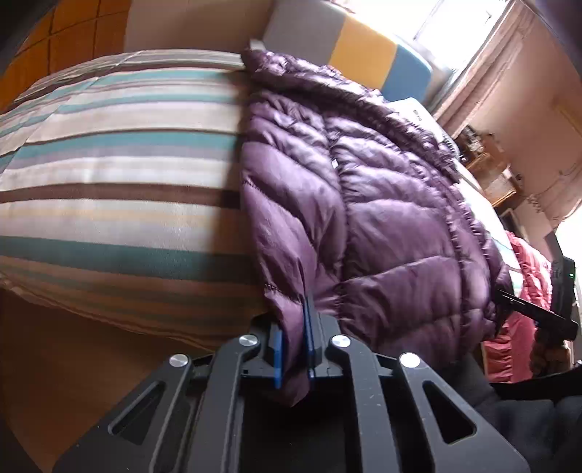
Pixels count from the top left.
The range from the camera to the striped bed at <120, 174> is 0.125 m.
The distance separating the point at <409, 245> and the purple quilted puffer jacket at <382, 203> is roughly 0.041 m.
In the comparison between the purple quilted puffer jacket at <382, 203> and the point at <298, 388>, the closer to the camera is the point at <298, 388>.
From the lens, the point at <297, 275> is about 0.111 m away.
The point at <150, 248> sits 0.121 m from the camera.
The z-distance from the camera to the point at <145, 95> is 0.186 m.
